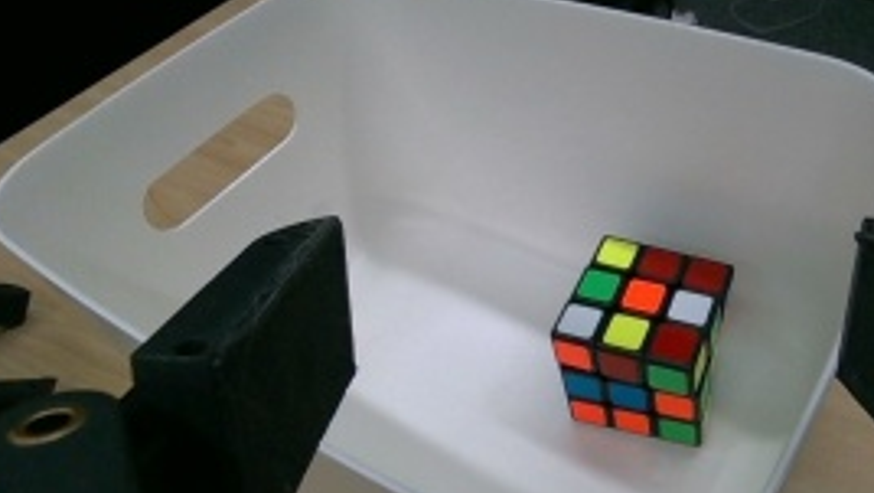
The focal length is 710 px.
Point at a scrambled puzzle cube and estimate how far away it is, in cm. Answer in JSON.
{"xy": [634, 331], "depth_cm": 26.6}
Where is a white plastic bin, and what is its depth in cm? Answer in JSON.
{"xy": [520, 122], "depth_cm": 32.2}
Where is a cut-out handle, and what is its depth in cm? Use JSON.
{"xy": [203, 174], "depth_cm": 46.5}
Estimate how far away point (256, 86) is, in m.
0.309
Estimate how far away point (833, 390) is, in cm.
30.9
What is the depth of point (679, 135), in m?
0.278
